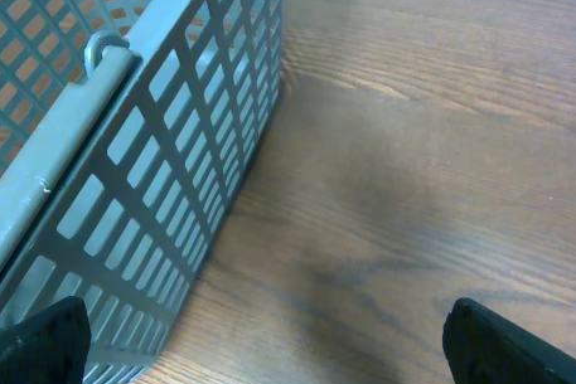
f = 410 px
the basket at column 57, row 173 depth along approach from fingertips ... 3.7 centimeters
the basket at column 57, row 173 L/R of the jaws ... Left
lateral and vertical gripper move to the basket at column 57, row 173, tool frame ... Left: 6.0 centimeters; up: 2.0 centimeters
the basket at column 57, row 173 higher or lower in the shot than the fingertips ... Higher
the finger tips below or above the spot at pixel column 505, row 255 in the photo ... Below
